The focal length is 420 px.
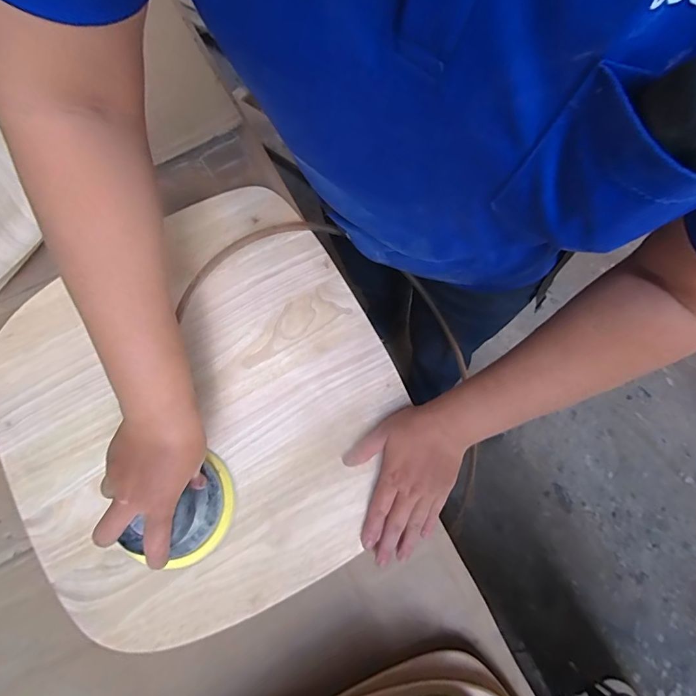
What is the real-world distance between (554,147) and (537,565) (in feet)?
4.08

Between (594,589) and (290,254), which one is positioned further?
(594,589)

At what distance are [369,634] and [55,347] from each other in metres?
0.46

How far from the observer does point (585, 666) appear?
1079 millimetres

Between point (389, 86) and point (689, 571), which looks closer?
point (389, 86)

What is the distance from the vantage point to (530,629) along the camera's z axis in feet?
3.57

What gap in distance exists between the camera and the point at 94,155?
261 mm

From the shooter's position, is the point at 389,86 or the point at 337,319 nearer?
the point at 389,86

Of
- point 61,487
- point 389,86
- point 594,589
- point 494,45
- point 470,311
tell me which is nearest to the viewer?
point 494,45

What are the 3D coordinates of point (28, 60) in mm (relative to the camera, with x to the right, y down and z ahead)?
(-169, -152, 217)

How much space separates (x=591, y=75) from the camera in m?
0.15

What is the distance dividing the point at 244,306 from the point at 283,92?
0.959 ft

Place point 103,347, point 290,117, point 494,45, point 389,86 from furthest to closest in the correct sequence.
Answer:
1. point 103,347
2. point 290,117
3. point 389,86
4. point 494,45

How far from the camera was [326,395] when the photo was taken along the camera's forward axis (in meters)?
0.48

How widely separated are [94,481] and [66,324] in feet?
0.59

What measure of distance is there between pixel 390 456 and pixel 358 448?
38 millimetres

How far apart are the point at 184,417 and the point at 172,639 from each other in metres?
0.26

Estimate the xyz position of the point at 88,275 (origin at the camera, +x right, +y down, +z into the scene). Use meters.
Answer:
(-0.178, -0.050, 0.291)

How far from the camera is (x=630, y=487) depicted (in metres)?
1.19

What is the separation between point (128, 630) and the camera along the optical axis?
1.466 ft

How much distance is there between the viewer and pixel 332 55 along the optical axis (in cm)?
20.1

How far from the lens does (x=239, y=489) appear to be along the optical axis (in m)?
0.47

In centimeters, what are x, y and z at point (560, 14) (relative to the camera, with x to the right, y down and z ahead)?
(7.6, -11.8, 14.3)
